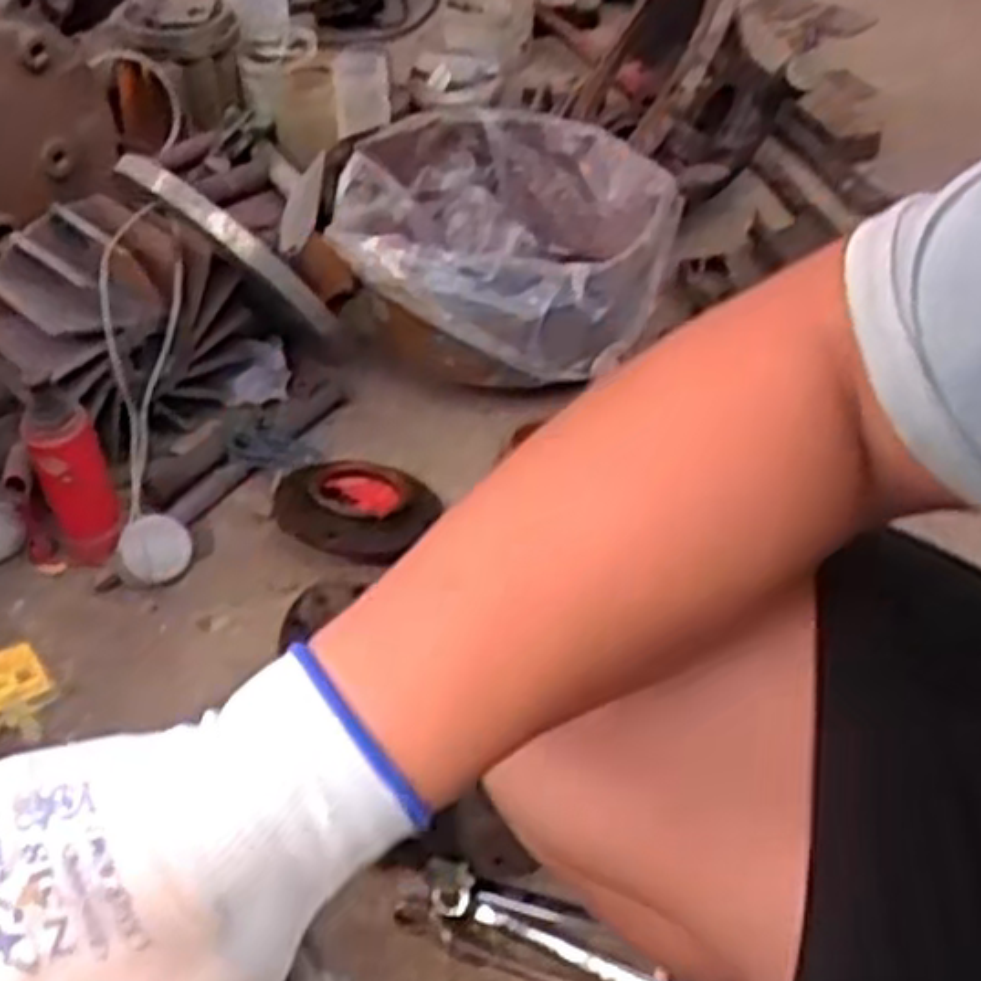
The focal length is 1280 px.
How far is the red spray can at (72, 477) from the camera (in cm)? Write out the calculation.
Edges: (41, 389), (103, 564)
Actual span ≈ 16.8 cm
Span in the image = √((103 − 41)² + (564 − 389)²) = 186 px
Depth = focal length × actual span ÷ span in the image = 1280 × 16.8 ÷ 186 = 115.6 cm
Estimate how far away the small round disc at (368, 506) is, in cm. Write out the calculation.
Edges: (278, 480), (428, 529)
Actual span ≈ 14.5 cm
Span in the image = √((428 − 278)² + (529 − 480)²) = 158 px
Depth = focal length × actual span ÷ span in the image = 1280 × 14.5 ÷ 158 = 117.5 cm
